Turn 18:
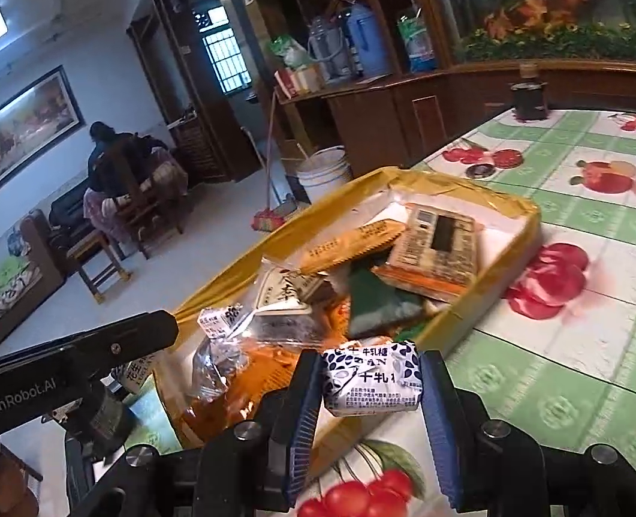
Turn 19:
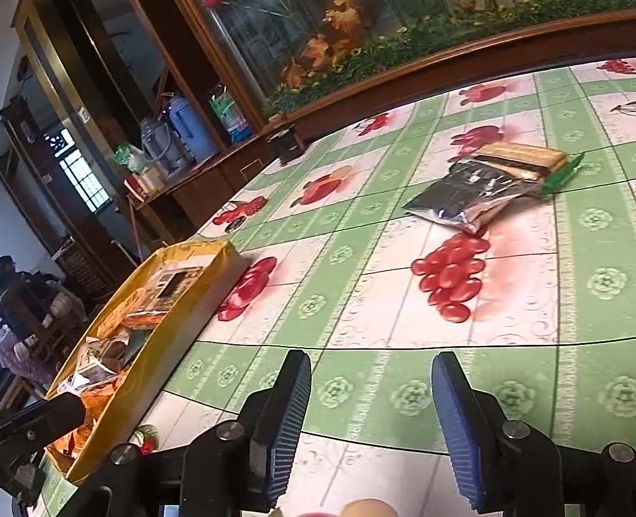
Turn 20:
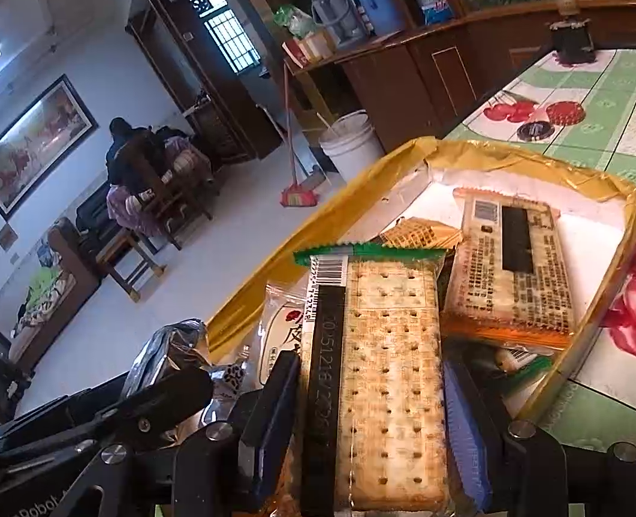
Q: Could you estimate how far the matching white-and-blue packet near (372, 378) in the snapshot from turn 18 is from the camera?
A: The matching white-and-blue packet near (372, 378) in the snapshot from turn 18 sits about 4.4 inches away.
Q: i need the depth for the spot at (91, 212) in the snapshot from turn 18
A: Estimated at 109.4 inches.
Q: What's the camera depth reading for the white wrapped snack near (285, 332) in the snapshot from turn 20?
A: It's 7.0 inches away.
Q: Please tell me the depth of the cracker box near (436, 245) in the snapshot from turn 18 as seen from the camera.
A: That's 9.5 inches.
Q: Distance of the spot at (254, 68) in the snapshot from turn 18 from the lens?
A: I'd say 82.8 inches.
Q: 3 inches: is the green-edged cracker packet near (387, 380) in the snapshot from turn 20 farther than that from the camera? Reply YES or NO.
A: YES
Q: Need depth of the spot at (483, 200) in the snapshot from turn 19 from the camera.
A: 8.7 inches from the camera.
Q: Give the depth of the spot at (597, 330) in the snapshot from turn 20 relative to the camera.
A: That's 5.4 inches.
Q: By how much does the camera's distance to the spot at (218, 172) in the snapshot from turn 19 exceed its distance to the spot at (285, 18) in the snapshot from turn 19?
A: Estimated 14.0 inches.
